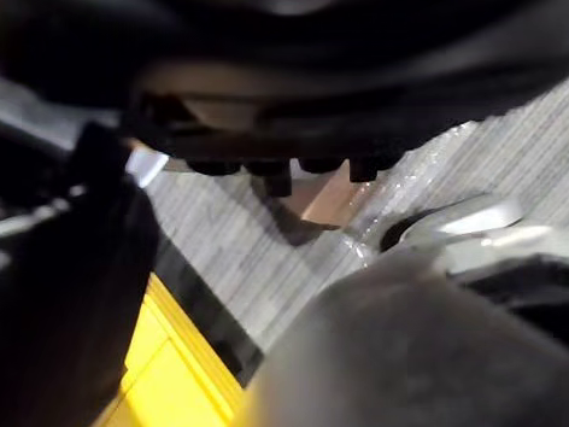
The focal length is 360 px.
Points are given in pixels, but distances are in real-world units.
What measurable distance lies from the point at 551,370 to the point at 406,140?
47mm

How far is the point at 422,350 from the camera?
0.078 meters

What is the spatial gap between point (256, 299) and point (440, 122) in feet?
2.444

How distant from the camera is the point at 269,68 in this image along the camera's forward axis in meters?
0.050

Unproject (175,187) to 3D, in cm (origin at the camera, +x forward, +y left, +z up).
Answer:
(87.9, 26.6, 6.0)

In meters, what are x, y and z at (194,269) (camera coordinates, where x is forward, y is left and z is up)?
(0.848, 0.214, -0.137)

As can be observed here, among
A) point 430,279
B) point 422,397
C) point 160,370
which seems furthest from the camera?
point 160,370

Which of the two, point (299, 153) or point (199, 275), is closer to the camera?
point (299, 153)

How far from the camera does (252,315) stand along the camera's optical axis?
2.560ft

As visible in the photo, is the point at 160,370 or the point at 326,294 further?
the point at 160,370

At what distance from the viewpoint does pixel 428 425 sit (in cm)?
6.3

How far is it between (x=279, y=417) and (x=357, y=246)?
633mm

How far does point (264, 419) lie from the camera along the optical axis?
0.079 meters

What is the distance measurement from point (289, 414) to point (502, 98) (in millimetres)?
72

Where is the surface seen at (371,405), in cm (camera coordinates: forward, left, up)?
(7.0, -1.7, -3.8)

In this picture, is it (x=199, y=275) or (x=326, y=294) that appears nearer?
(x=326, y=294)

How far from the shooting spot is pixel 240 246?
80.0 cm

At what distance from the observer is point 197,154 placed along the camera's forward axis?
0.223 ft

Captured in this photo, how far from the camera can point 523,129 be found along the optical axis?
1.948 ft

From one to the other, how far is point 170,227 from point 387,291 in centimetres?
83.7

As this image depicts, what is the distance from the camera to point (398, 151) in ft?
0.256

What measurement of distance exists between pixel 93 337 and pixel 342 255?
2.203 feet

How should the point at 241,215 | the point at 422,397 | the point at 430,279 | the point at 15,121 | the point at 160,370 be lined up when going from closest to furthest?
1. the point at 15,121
2. the point at 422,397
3. the point at 430,279
4. the point at 160,370
5. the point at 241,215
